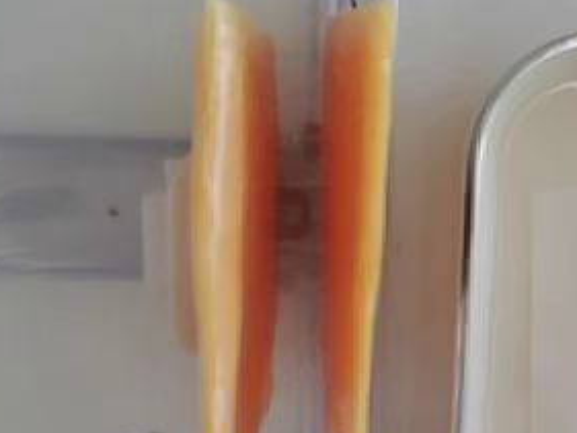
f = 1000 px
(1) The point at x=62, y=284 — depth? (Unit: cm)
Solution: 25 cm
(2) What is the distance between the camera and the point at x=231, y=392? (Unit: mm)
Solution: 154 mm
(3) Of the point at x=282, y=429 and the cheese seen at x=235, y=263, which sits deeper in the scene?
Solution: the point at x=282, y=429
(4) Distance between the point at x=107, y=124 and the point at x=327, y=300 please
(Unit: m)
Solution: 0.09 m
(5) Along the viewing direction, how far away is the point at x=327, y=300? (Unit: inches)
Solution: 7 in
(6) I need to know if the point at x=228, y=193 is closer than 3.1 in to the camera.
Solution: no
